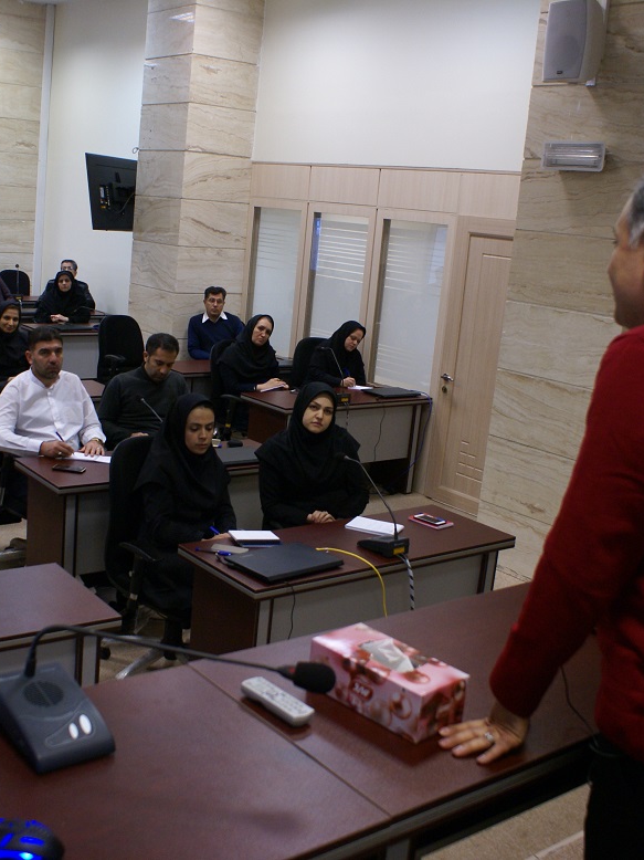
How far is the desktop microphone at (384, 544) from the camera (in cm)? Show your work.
Edge pixels: (348, 456), (406, 563)
True size across the view ≈ 49.9 cm
Size in the image = √((406 − 348)² + (563 − 456)²) = 122 px
Focal length ≈ 960 px
Distance from the camera = focal length × true size ÷ size in the image = 960 × 49.9 ÷ 122 = 392.7 cm
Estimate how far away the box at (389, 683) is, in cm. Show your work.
Edge pixels: (311, 644), (463, 717)
True size across the view ≈ 28.5 cm
Size in the image = √((463 − 311)² + (717 − 644)²) = 169 px
Distance from the camera = focal length × true size ÷ size in the image = 960 × 28.5 ÷ 169 = 161.9 cm
